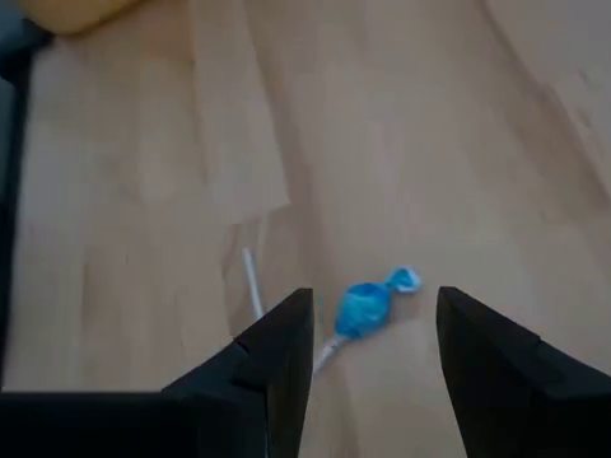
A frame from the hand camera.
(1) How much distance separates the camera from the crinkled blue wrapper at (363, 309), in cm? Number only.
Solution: 18
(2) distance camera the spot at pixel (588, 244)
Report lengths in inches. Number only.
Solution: 7
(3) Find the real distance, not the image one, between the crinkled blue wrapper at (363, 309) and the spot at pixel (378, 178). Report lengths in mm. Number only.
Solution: 72
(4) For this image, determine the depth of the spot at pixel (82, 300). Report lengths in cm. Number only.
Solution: 25
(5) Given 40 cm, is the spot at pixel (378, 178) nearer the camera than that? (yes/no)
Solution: yes
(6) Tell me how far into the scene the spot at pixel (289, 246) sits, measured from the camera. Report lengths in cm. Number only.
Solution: 22
